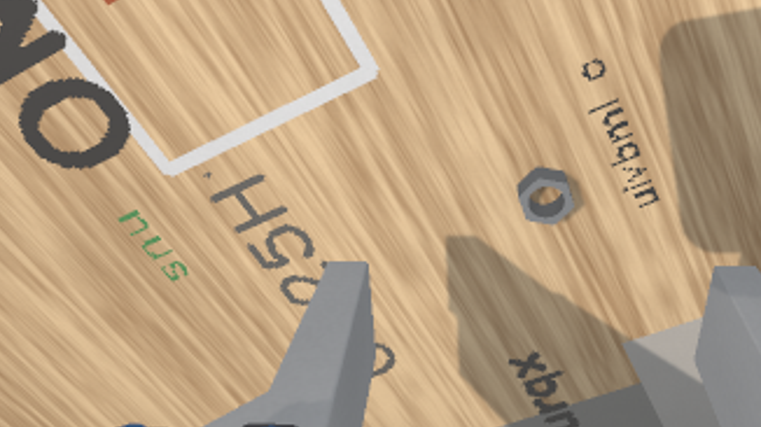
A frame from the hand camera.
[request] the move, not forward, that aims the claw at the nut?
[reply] right by 0.4 cm and up by 0.3 cm
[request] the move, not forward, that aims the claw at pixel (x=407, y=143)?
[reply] left by 2.3 cm and up by 1.6 cm
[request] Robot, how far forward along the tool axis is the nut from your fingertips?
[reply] 2.9 cm
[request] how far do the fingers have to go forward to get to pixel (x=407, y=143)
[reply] 3.1 cm
